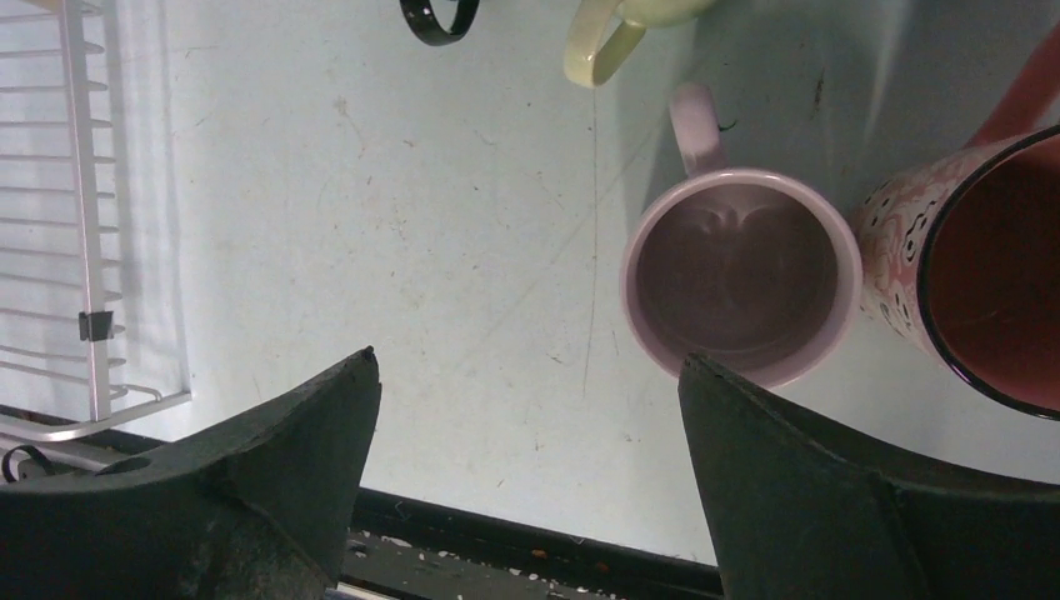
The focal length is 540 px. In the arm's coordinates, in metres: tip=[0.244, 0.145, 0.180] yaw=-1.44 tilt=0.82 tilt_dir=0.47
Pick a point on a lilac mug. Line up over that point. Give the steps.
Lilac mug: at (741, 265)
Spot straight below the gripper: (629, 293)
Gap right in the picture ≈ 0.059 m
Gap up in the picture ≈ 0.017 m
Picture right, in the arm's axes = (cos(yaw), sin(yaw)) = (cos(-1.44), sin(-1.44)) = (0.130, -0.991)
Picture up, in the arm's axes = (-sin(yaw), cos(yaw)) = (0.991, 0.130)
Move = gap right × picture right + gap up × picture up = 0.059 × (0.130, -0.991) + 0.017 × (0.991, 0.130) = (0.025, -0.056) m
Goal = tip + move = (0.244, 0.145) + (0.025, -0.056) = (0.269, 0.089) m
Length of the move = √(0.025² + (-0.056)²) = 0.061 m
Lined up already (within 0.02 m)? 0.061 ≥ 0.02, so no
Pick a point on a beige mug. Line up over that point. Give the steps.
Beige mug: at (590, 59)
Spot straight below the gripper: (629, 293)
Gap right in the picture ≈ -0.006 m
Gap up in the picture ≈ 0.108 m
Picture right, in the arm's axes = (cos(yaw), sin(yaw)) = (cos(-1.44), sin(-1.44)) = (0.130, -0.991)
Picture up, in the arm's axes = (-sin(yaw), cos(yaw)) = (0.991, 0.130)
Move = gap right × picture right + gap up × picture up = -0.006 × (0.130, -0.991) + 0.108 × (0.991, 0.130) = (0.106, 0.020) m
Goal = tip + move = (0.244, 0.145) + (0.106, 0.020) = (0.350, 0.165) m
Length of the move = √(0.106² + 0.020²) = 0.108 m
Lined up already (within 0.02 m)? 0.108 ≥ 0.02, so no
